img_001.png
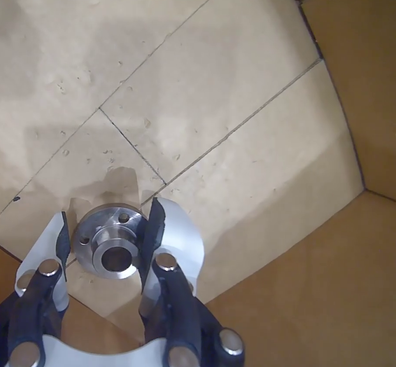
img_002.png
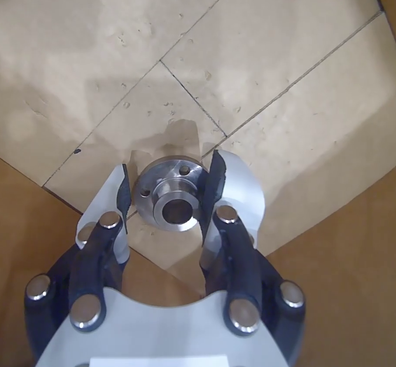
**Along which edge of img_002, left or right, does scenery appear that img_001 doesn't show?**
Left

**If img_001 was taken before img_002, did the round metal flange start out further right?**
No

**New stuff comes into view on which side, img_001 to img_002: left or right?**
Left

